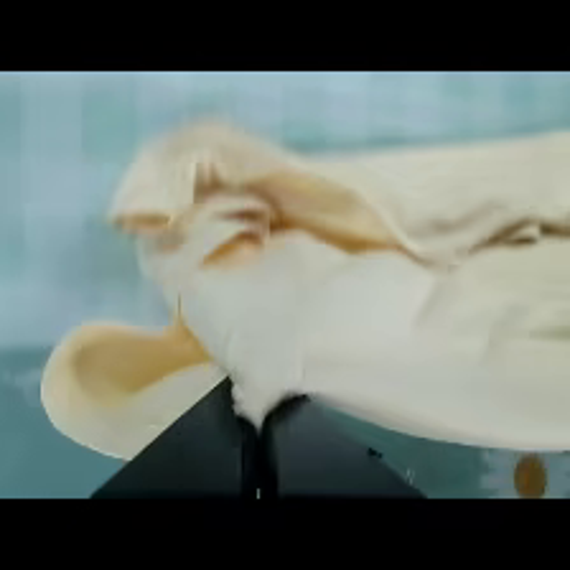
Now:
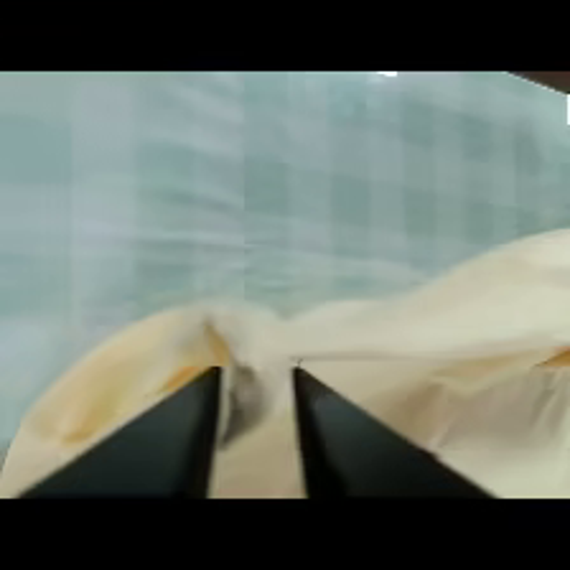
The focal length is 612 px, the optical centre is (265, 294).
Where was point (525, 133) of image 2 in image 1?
out of view
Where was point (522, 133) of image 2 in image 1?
out of view
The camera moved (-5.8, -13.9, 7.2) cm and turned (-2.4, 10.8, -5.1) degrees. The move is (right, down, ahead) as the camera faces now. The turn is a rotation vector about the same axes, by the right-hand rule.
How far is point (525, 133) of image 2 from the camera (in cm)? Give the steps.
Same point in image 1: out of view, so can't triangulate
Depth ≈ 60.9 cm
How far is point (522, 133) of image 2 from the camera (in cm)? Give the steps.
Same point in image 1: out of view, so can't triangulate
Depth ≈ 60.7 cm
